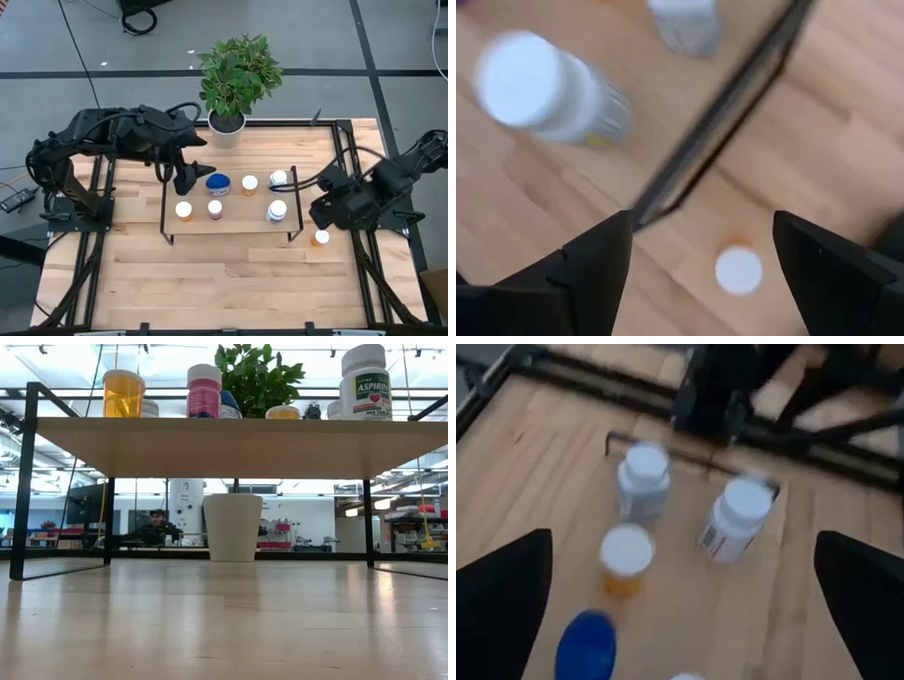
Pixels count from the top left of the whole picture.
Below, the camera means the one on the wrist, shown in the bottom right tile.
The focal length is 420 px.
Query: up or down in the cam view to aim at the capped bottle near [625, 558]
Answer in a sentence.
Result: Go down.
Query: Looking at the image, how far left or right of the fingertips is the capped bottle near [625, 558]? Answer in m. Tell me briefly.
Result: Estimate: 0.036 m to the left.
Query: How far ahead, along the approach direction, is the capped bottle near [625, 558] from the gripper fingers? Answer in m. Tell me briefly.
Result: Something like 0.212 m.
